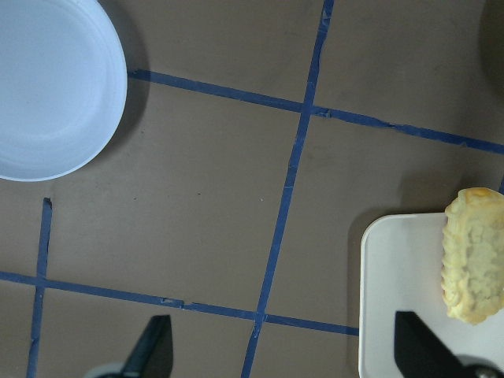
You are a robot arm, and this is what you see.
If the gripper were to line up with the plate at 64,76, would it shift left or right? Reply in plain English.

The plate at 64,76? left.

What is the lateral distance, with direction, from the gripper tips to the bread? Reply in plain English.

Approximately 8.1 in right.

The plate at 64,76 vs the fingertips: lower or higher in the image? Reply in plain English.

The plate at 64,76 is higher in the image.

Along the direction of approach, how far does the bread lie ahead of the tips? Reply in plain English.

The bread is 8.0 in ahead.

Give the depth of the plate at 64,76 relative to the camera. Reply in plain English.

About 14.2 in from the camera.

